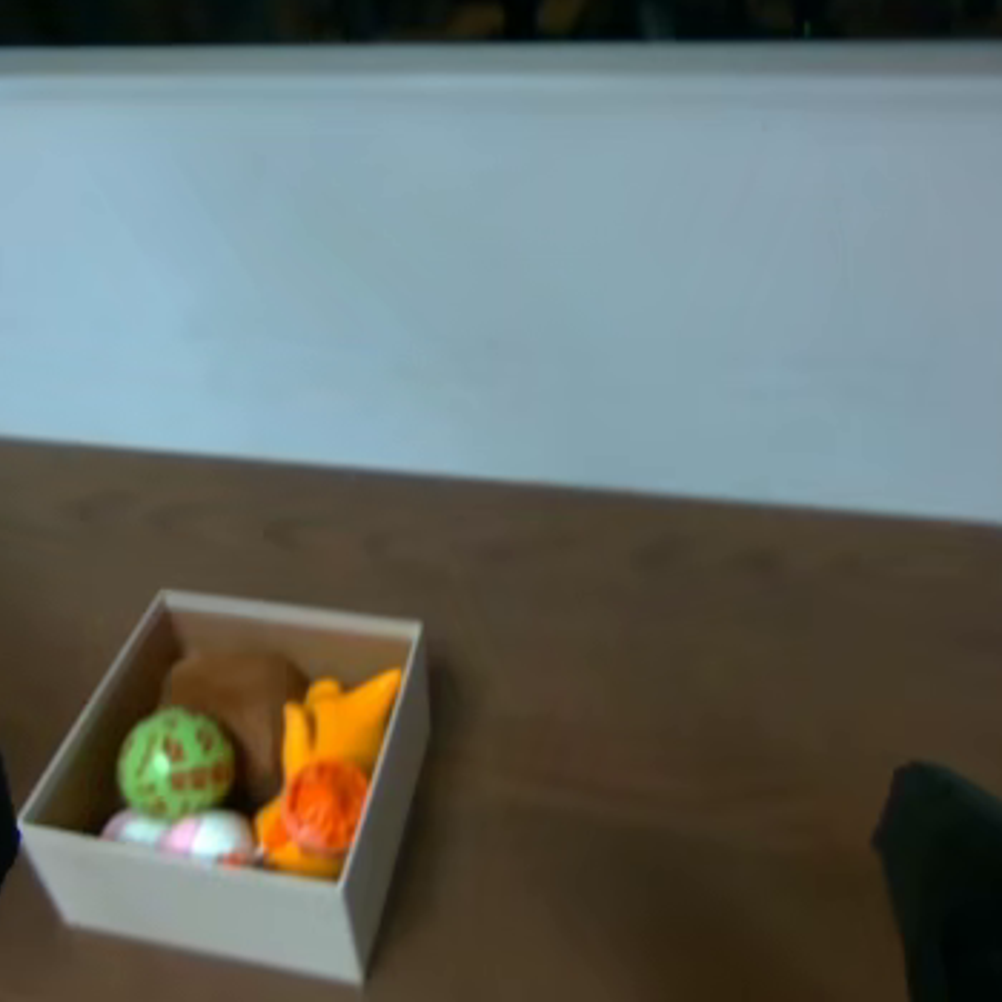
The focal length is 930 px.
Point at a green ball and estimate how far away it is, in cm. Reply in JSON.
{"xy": [176, 762], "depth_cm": 52.9}
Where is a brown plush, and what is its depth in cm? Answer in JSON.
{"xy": [233, 685], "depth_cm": 59.1}
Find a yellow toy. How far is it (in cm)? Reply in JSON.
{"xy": [336, 731], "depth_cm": 58.0}
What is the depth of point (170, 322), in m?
0.862
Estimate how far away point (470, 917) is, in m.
0.546
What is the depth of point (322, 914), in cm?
47.4
